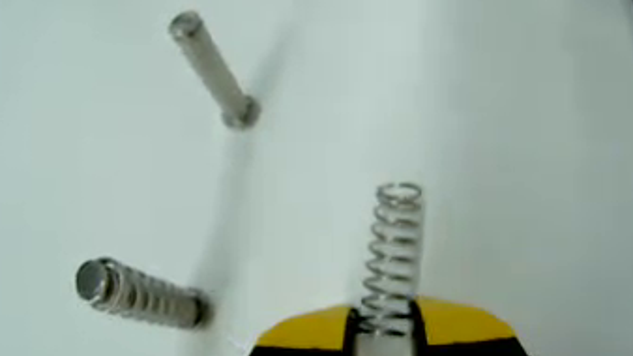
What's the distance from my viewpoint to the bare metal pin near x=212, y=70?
13.7 cm
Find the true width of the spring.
1.7 cm
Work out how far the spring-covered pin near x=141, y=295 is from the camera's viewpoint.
9.2 cm
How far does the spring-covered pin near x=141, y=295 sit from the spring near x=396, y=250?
8.5 cm
